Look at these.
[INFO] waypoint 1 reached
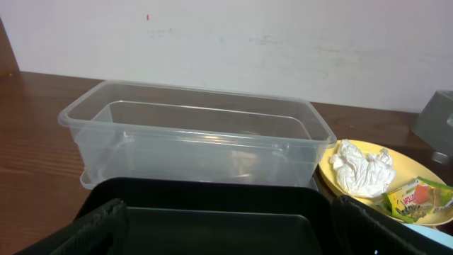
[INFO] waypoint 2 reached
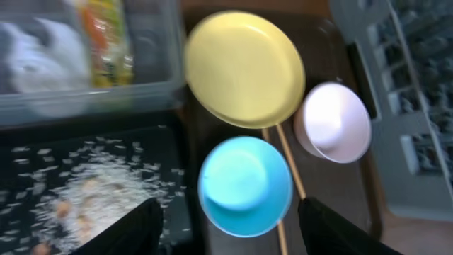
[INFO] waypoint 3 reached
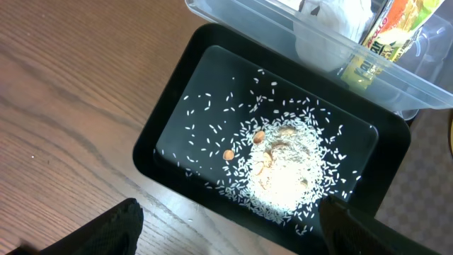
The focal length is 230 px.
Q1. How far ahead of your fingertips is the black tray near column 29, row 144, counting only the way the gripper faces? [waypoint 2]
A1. 15.4 centimetres.

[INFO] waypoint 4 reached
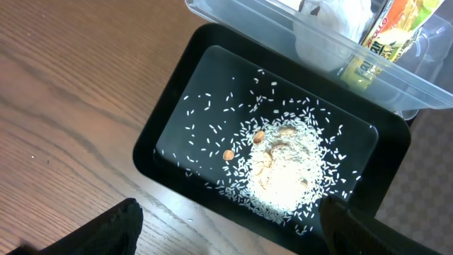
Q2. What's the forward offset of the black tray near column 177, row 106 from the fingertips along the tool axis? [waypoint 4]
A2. 20.1 centimetres.

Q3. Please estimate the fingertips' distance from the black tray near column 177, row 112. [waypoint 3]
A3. 21.1 centimetres.

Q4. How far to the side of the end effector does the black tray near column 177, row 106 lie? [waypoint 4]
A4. 6.4 centimetres left.

